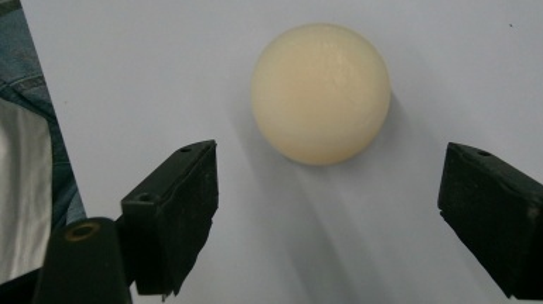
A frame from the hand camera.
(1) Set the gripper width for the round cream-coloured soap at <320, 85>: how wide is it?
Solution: 6.1 cm
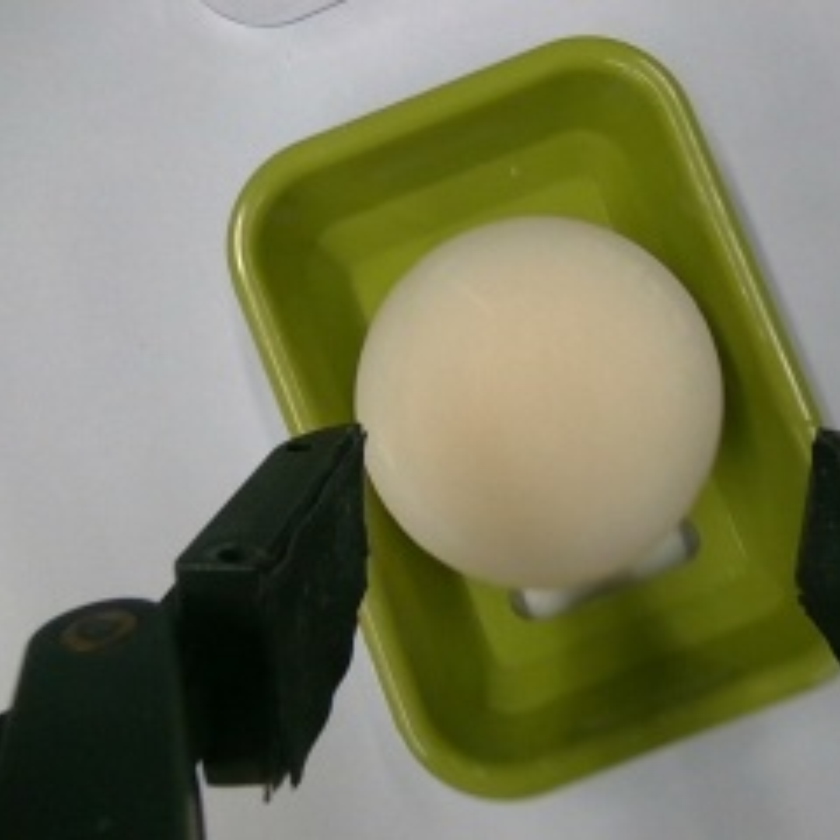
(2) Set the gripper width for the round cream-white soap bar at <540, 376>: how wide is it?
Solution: 6.3 cm
